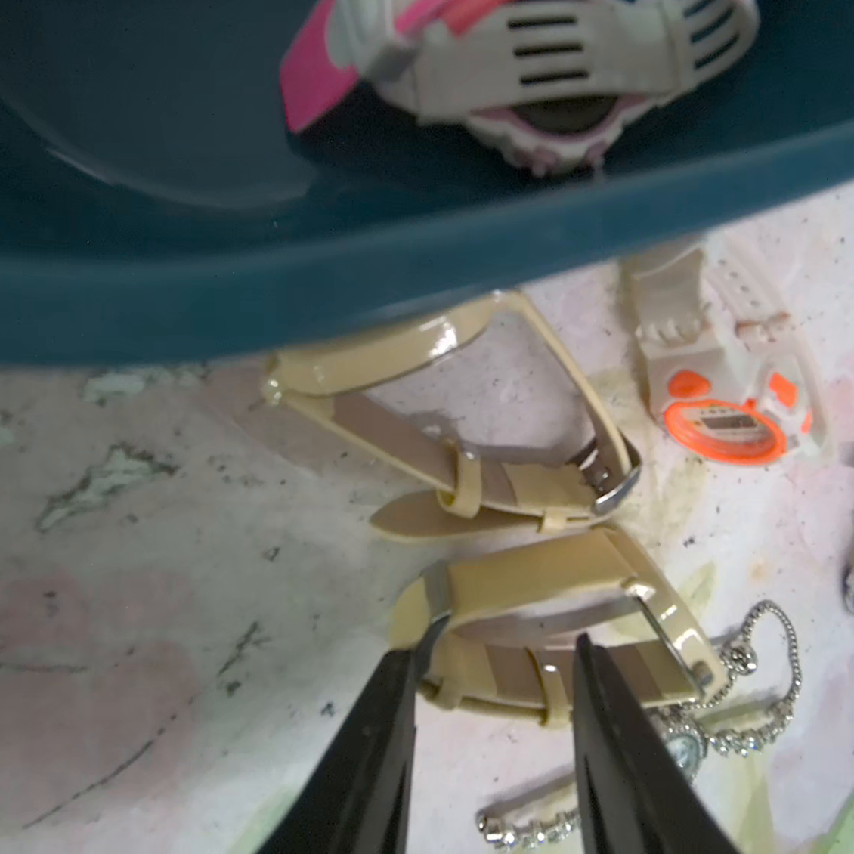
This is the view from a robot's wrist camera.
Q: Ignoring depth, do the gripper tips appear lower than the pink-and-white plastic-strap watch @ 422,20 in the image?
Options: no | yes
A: yes
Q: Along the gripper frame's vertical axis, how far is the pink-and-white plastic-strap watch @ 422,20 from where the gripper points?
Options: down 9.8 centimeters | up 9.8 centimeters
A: up 9.8 centimeters
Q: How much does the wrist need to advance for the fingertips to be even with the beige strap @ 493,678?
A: 0.8 centimeters
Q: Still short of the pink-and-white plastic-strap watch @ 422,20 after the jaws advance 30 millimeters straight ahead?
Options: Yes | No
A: No
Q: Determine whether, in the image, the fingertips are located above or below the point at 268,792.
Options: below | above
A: above
